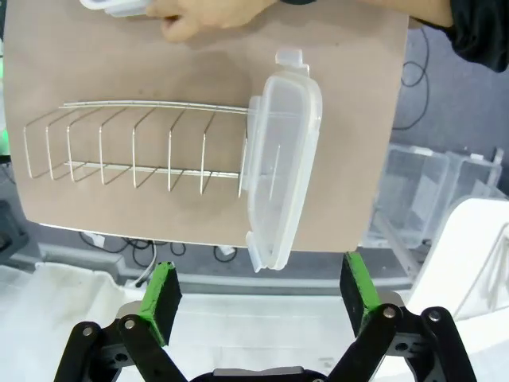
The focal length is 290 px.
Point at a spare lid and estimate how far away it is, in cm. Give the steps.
Pixel: (282, 159)
Edges: (274, 269), (290, 49)
Apparent size = √((290 − 274)² + (269 − 49)²) = 221 px
Physical size ≈ 19.9 cm
Distance from the camera = focal length × physical size / apparent size = 290 × 19.9 / 221 = 26.1 cm
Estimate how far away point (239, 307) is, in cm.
149.0
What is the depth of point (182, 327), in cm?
135.1
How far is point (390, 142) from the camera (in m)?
1.23
